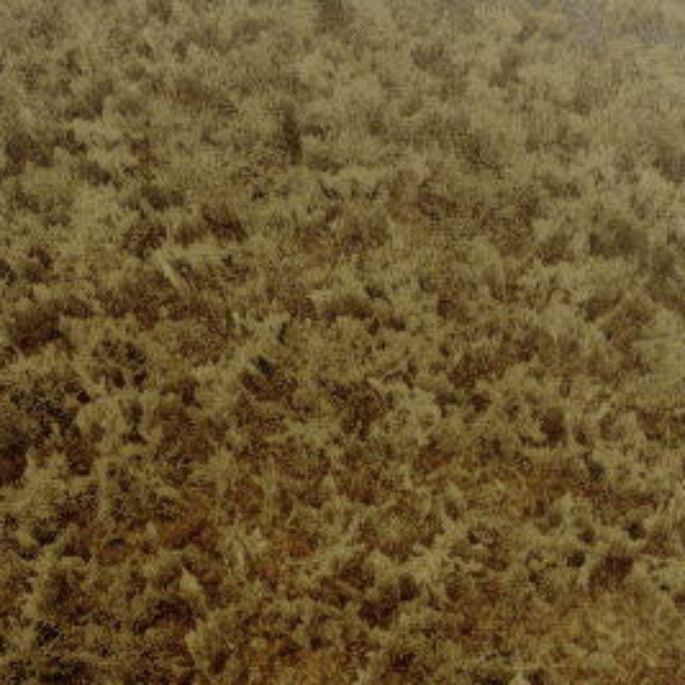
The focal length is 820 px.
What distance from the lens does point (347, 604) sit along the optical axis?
466 centimetres

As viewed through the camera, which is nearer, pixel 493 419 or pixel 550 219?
pixel 493 419

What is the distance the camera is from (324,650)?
4895mm

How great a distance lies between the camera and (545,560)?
469 centimetres

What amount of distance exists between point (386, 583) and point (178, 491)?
1333 millimetres

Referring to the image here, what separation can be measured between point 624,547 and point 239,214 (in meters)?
3.84

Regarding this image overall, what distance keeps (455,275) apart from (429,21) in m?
3.15

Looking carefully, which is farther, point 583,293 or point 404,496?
point 583,293

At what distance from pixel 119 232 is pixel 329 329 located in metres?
1.68

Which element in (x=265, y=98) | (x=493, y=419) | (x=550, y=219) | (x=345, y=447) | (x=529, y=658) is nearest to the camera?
(x=529, y=658)

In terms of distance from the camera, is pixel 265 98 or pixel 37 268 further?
pixel 265 98

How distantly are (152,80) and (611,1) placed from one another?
14.7ft

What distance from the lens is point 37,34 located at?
26.0ft

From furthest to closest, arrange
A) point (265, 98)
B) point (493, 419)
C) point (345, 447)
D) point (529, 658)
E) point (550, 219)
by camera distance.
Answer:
point (265, 98) > point (550, 219) > point (345, 447) > point (493, 419) > point (529, 658)

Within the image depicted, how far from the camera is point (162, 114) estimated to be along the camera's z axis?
7.17 m

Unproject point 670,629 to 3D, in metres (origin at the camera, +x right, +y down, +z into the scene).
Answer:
(2.03, 1.78, 4.77)

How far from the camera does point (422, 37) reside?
25.9 ft

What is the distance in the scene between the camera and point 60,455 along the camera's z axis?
5.78 meters

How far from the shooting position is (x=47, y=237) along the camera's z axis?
6.64 m

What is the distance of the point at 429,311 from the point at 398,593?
1943mm

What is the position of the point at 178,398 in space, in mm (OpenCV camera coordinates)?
(-1050, 380, 5799)

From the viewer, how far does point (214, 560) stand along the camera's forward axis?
205 inches

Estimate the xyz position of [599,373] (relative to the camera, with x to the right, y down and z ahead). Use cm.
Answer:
(193, 23, 589)
